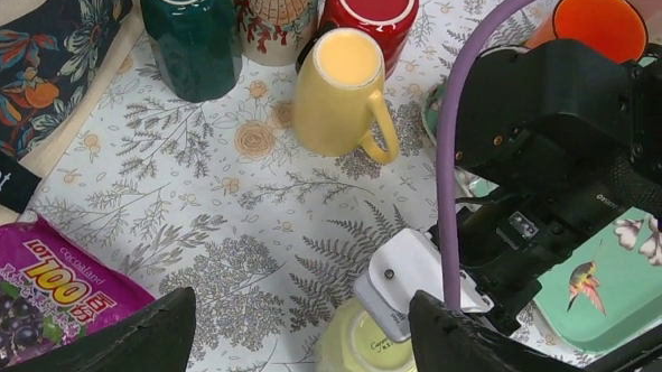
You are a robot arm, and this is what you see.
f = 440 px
The orange mug @ column 596, row 18 sits on which side of the fingers, left or right? -> Right.
Before grasping the red mug @ column 374, row 1, does the gripper need to go left? -> Nope.
Where does the dark teal mug @ column 187, row 8 sit laterally compared with the fingertips? -> Left 90 millimeters.
How far into the scene is the red mug @ column 374, row 1, counting from the camera? -> 380 millimeters.
How far ahead, along the approach direction, is the dark teal mug @ column 187, row 8 from the gripper fingers? -> 269 millimeters.
how far ahead of the gripper tips is the orange mug @ column 596, row 18 along its axis -> 347 millimeters.
